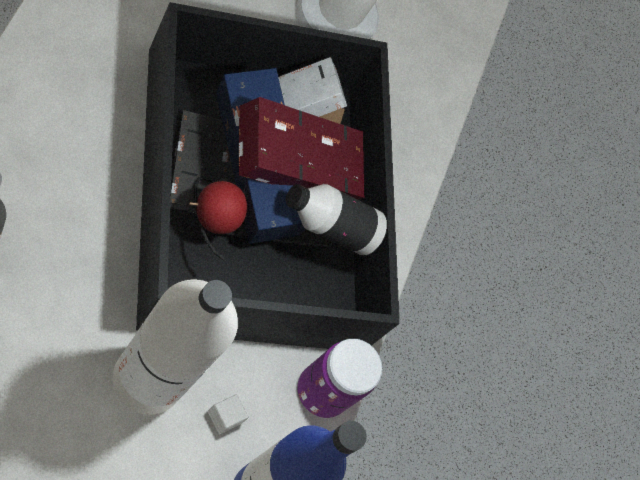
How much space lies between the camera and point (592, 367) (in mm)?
2500

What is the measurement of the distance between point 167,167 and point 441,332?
1087mm

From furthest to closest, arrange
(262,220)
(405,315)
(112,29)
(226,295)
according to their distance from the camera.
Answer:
(405,315)
(112,29)
(262,220)
(226,295)

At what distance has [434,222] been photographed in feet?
8.199

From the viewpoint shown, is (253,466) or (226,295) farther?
(253,466)

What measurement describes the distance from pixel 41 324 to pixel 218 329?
1.032 ft

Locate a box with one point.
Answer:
(298, 148)

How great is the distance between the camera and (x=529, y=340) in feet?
8.107

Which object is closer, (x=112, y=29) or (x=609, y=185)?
(x=112, y=29)

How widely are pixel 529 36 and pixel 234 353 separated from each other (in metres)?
1.526

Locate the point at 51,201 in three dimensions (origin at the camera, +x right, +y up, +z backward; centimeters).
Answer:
(-33.5, 4.8, -150.5)

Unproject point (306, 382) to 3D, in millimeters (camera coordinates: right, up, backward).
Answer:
(-17, -176, -1489)

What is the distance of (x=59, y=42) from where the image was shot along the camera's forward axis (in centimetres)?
159.3

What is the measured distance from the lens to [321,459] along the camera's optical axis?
1243mm

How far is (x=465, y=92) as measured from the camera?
179.7cm

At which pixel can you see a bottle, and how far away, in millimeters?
(175,345), 1236 millimeters

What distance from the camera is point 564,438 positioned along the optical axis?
95.00 inches

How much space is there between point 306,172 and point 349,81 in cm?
26.1

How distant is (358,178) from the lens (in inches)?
61.13
